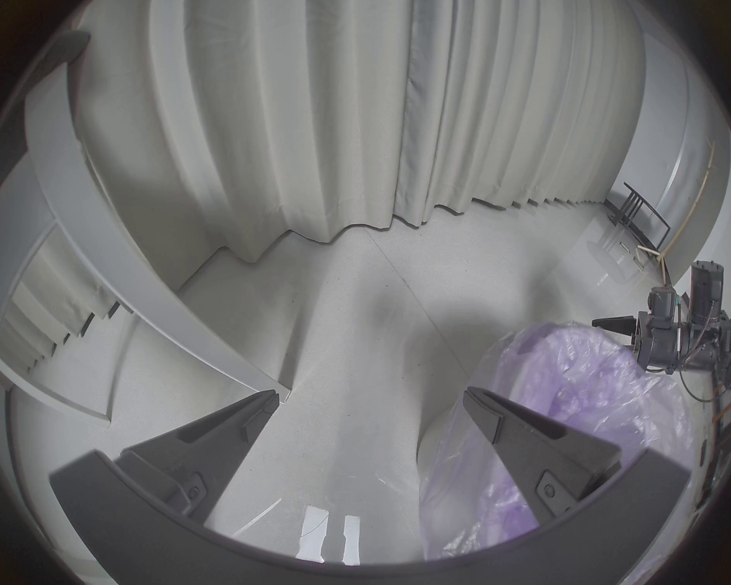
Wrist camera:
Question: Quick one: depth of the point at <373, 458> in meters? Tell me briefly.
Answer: Looks like 0.25 m.

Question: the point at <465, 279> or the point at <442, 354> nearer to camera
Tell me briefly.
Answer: The point at <442, 354> is the nearer one.

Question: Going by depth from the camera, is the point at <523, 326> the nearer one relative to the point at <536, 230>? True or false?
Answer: true

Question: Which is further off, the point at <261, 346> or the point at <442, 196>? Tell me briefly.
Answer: The point at <442, 196> is deeper.

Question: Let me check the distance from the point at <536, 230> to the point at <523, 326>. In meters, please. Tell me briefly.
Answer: Roughly 0.58 m.

